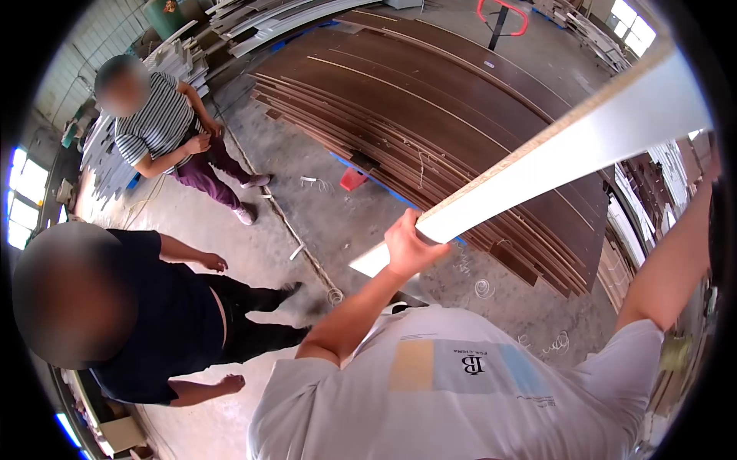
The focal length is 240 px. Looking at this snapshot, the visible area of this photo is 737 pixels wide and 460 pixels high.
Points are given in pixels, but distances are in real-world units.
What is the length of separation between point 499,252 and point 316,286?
3.743 ft

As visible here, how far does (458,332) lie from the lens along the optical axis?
0.310 m

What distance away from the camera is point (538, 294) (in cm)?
146.7

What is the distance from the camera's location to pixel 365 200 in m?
1.663

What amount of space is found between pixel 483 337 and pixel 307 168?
1.752 m

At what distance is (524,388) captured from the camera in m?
0.174

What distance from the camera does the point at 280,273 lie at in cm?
156.1

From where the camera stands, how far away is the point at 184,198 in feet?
5.528

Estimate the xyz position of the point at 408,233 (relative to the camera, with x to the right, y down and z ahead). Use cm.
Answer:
(7.1, 0.0, 41.8)

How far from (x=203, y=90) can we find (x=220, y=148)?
4.444 ft

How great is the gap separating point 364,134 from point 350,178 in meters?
0.718

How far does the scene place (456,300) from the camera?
147.3 centimetres

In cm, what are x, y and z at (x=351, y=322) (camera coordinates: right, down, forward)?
(-3.3, 16.9, 42.4)

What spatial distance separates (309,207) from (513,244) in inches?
52.75

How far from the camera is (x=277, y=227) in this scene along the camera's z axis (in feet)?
5.331

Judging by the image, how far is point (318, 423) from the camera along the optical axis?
176 mm

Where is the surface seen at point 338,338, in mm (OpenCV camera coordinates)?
(-58, 201, 414)

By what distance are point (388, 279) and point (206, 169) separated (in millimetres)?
1193
